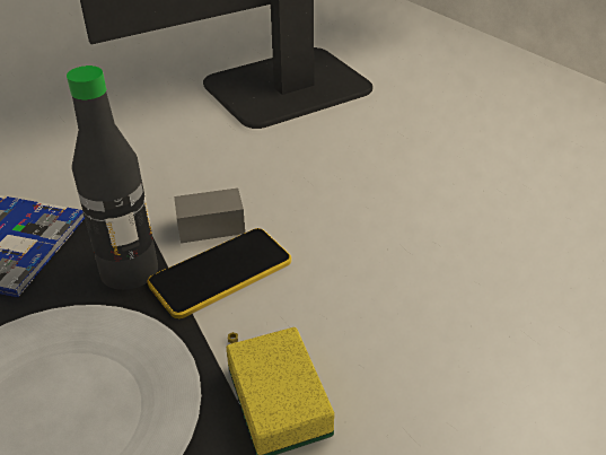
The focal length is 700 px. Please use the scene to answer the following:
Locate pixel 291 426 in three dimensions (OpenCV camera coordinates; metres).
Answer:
(-0.009, 0.159, 0.568)

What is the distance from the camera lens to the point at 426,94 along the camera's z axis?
1.05 metres

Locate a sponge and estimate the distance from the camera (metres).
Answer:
[279, 392], 0.593 metres

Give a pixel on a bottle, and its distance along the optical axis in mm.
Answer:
(110, 186), 652 mm

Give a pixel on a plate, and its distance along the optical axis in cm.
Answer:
(45, 429), 60.4 cm

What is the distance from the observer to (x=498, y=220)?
813 mm

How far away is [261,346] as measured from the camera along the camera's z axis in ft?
2.07

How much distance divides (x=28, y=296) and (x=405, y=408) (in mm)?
396

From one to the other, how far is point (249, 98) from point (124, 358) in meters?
0.48

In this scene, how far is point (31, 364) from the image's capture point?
65.8cm

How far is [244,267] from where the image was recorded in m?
0.75

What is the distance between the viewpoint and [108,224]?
67.9cm

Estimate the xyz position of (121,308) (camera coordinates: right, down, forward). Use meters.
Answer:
(-0.176, 0.079, 0.695)

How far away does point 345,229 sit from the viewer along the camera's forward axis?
2.638ft

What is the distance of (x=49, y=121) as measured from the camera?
99.2 cm

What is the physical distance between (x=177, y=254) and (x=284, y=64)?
36.2 centimetres

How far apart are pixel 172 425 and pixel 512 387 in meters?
0.30
